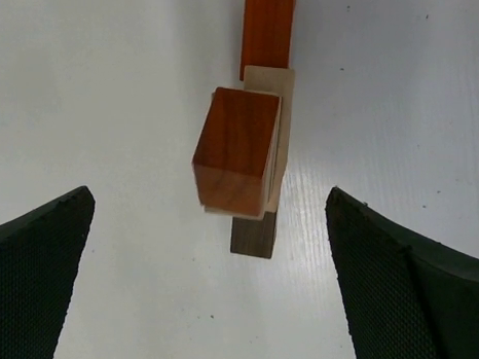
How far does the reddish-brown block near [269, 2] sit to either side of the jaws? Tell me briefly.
Close to 33 mm to the right.
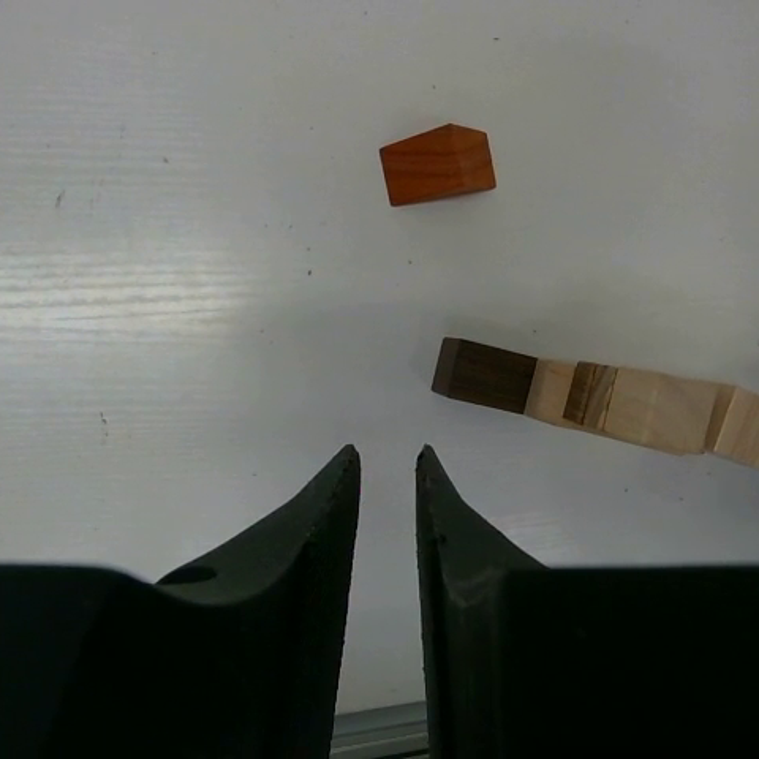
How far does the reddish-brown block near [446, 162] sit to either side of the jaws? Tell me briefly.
Close to 22 mm to the right.
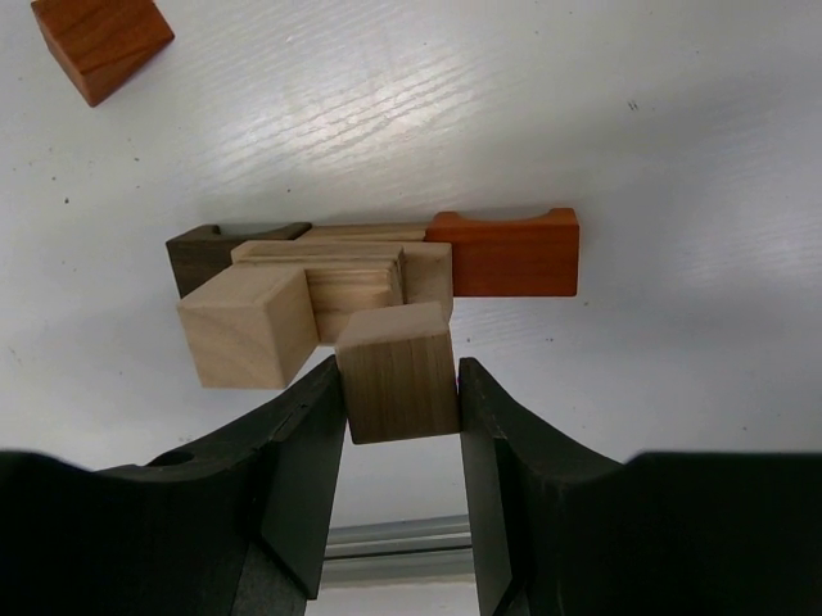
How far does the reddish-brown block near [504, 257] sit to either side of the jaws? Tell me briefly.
Close to 38 mm to the right.
